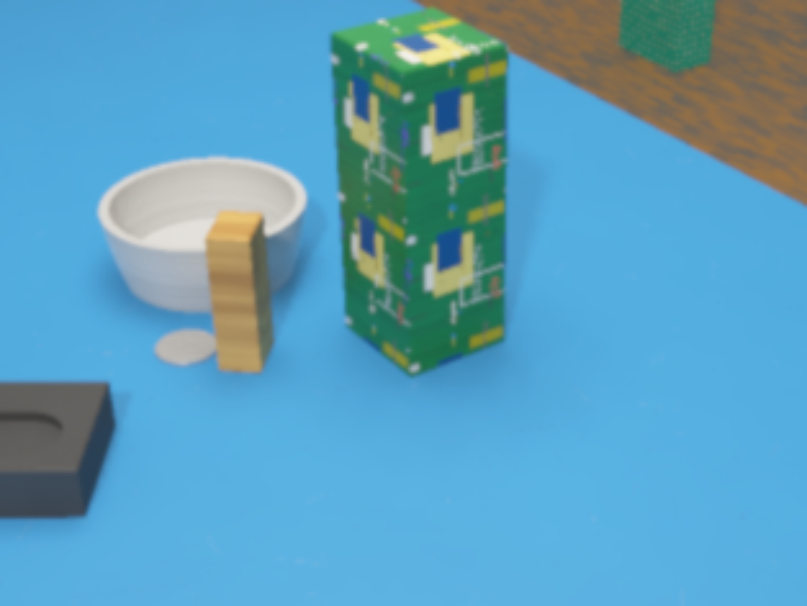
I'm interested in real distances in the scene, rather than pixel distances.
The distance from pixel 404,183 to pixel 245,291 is 0.074 meters.
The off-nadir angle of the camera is 59°.
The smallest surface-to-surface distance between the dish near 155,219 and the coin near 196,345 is 0.015 meters.
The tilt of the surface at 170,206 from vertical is 14°.
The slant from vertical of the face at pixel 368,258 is 0°.
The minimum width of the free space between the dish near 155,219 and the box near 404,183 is 0.035 meters.
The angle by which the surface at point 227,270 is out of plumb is 0°.
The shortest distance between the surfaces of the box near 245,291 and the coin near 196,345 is 0.004 meters.
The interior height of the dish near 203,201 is 0.025 meters.
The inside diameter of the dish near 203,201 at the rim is 0.076 meters.
